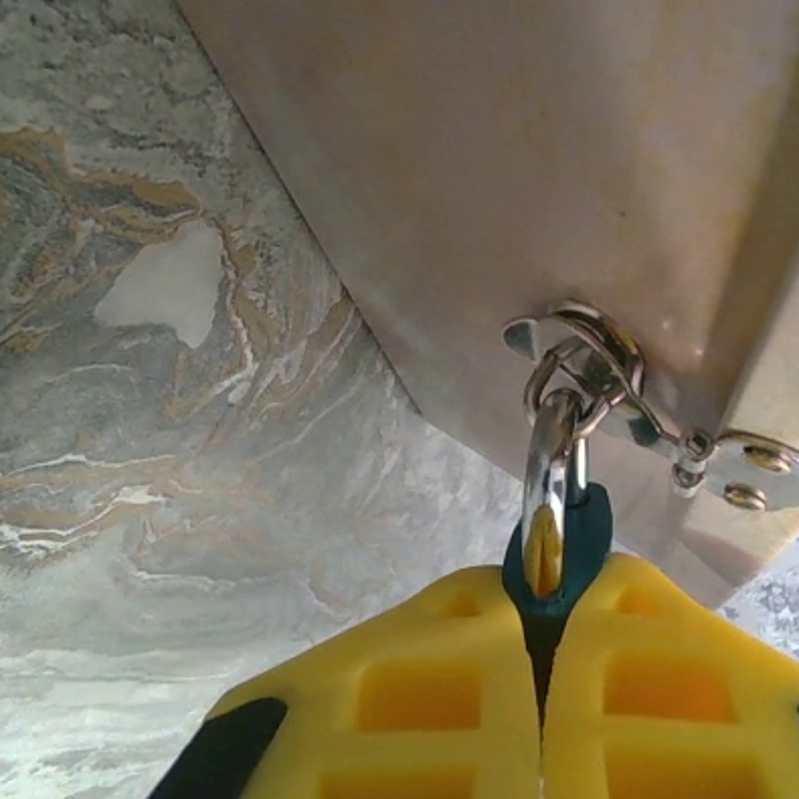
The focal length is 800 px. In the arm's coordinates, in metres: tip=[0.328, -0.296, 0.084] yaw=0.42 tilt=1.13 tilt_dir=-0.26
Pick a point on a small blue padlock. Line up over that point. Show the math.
Small blue padlock: pixel (559, 545)
Spot straight below the gripper: (147, 364)
Gap right in the image ~ 0.006 m
Gap up in the image ~ 0.011 m (measured parallel to the ground, though from here the point appears below the landing spot)
Image right, in the arm's axes = (cos(yaw), sin(yaw)) = (cos(0.42), sin(0.42)) = (0.913, 0.408)
Image up, in the arm's axes = (-sin(yaw), cos(yaw)) = (-0.408, 0.913)
Move = gap right * image right + gap up * image up = 0.006 * (0.913, 0.408) + 0.011 * (-0.408, 0.913) = (0.001, 0.012) m
Goal = tip + move = (0.328, -0.296) + (0.001, 0.012) = (0.329, -0.284) m
Length of the move = sqrt(0.001**2 + 0.012**2) = 0.012 m
Already lined up (within 0.02 m)? 0.012 < 0.02, so yes
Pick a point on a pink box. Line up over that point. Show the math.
Pink box: pixel (640, 96)
Spot straight below the gripper: (147, 364)
Gap right in the image ~ 0.031 m
Gap up in the image ~ 0.052 m
Image right, in the arm's axes = (cos(yaw), sin(yaw)) = (cos(0.42), sin(0.42)) = (0.913, 0.408)
Image up, in the arm's axes = (-sin(yaw), cos(yaw)) = (-0.408, 0.913)
Move = gap right * image right + gap up * image up = 0.031 * (0.913, 0.408) + 0.052 * (-0.408, 0.913) = (0.007, 0.060) m
Goal = tip + move = (0.328, -0.296) + (0.007, 0.060) = (0.335, -0.236) m
Length of the move = sqrt(0.007**2 + 0.060**2) = 0.060 m
Already lined up (within 0.02 m)? 0.060 >= 0.02, so no
